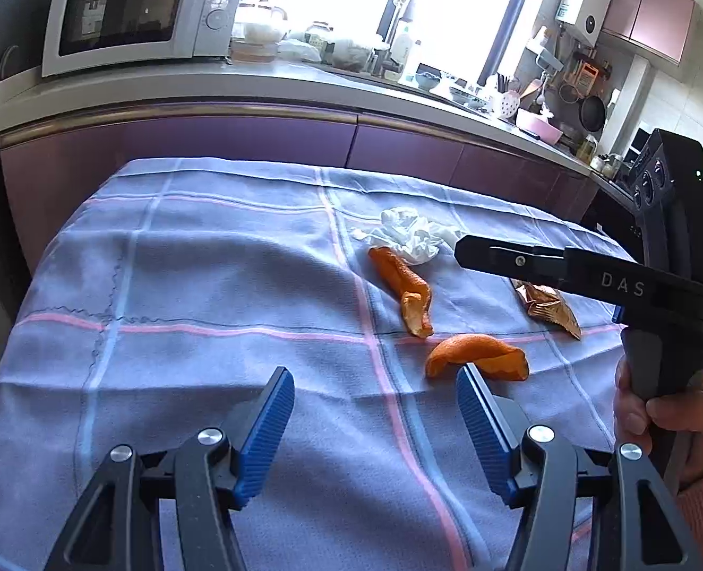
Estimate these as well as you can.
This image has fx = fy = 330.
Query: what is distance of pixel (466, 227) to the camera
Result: Pixel (466, 227) has a depth from the camera of 37.6cm.
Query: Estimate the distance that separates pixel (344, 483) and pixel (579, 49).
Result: Going straight from pixel (344, 483) to pixel (579, 49) covers 240.0cm.
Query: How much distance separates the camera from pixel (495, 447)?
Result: In this image, the depth of pixel (495, 447) is roughly 7.4cm.
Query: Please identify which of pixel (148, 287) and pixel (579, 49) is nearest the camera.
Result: Between pixel (579, 49) and pixel (148, 287), the nearer to the camera turns out to be pixel (148, 287).
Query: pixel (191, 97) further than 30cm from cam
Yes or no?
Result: yes
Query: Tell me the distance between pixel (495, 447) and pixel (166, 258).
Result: The actual distance between pixel (495, 447) and pixel (166, 258) is close to 21.6cm.
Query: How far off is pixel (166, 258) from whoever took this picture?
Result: In this image, the depth of pixel (166, 258) is roughly 19.9cm.
